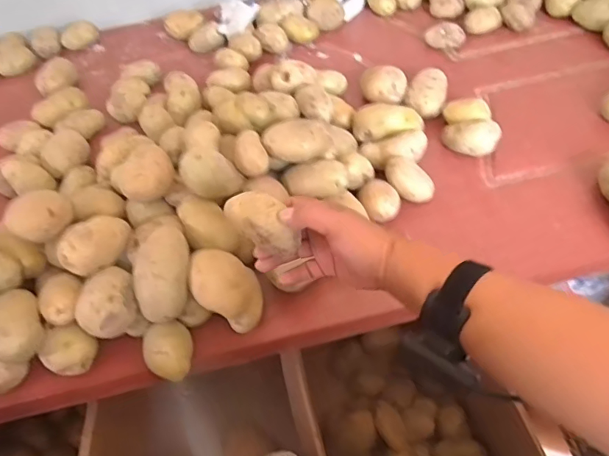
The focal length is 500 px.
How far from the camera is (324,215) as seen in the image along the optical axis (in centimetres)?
43.4

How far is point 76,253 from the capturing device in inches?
21.18

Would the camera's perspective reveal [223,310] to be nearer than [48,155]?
Yes

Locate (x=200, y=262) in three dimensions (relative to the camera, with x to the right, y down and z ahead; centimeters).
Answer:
(-11.3, 3.7, 54.4)

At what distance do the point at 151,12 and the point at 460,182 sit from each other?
0.774 m

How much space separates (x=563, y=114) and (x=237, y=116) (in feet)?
1.622

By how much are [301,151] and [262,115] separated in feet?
0.281

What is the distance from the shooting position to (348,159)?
0.639m

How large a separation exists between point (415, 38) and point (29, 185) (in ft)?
2.234

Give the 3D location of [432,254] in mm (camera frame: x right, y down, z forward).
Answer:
(106, 22, 413)

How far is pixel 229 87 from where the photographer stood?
0.814 meters

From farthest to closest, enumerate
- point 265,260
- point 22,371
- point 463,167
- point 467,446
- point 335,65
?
point 335,65 → point 467,446 → point 463,167 → point 22,371 → point 265,260

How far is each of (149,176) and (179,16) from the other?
0.491 metres

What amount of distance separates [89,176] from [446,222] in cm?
50.8

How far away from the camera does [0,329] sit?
509 millimetres

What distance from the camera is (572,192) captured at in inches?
26.29

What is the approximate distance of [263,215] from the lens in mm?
450

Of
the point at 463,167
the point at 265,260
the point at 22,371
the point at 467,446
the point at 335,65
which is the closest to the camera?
the point at 265,260

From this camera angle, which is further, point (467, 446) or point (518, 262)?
point (467, 446)

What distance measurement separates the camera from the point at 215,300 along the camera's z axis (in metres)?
0.536

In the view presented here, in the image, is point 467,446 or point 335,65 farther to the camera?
point 335,65

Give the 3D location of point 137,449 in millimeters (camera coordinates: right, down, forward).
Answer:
(-296, 391, 883)

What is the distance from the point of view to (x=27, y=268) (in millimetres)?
589
